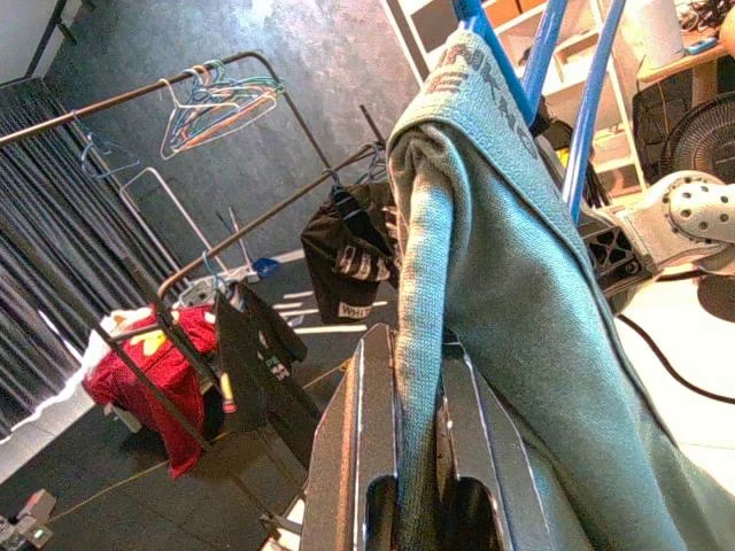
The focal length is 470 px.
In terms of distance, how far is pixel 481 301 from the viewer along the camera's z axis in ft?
0.338

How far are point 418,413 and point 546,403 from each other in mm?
41

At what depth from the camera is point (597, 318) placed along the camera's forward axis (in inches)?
4.15

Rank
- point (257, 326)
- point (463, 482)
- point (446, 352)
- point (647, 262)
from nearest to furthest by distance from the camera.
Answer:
point (463, 482) < point (446, 352) < point (647, 262) < point (257, 326)

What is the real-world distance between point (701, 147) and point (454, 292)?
1129 mm

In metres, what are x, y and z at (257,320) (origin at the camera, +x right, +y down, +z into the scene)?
(-0.262, 0.111, 1.094)

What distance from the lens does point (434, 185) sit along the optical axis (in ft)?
0.295

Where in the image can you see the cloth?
(517, 297)

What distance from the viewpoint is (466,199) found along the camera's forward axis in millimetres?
91

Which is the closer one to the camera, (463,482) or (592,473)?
(463,482)

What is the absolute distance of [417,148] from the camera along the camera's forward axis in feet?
0.300

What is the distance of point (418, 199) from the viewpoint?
0.090m

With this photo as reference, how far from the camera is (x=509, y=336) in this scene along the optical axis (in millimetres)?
104

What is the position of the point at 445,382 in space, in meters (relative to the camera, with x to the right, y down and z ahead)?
(0.013, 0.019, 0.081)

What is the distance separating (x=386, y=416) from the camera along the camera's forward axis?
0.073 m

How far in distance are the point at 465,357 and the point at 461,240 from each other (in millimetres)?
23

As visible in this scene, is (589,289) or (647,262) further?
(647,262)

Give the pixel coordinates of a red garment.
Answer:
(160, 396)
